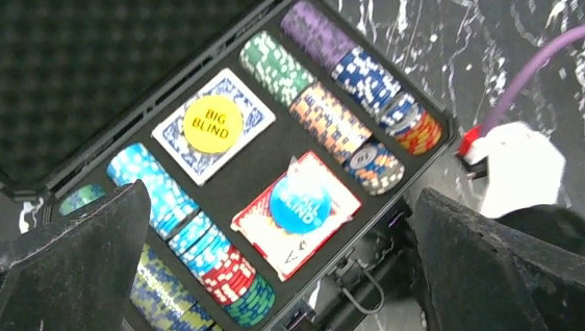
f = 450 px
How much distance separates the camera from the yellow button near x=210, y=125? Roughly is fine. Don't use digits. Thirty-eight centimetres
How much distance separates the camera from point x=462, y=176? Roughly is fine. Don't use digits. Forty-six centimetres
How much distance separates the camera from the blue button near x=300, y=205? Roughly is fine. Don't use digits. Thirty-seven centimetres
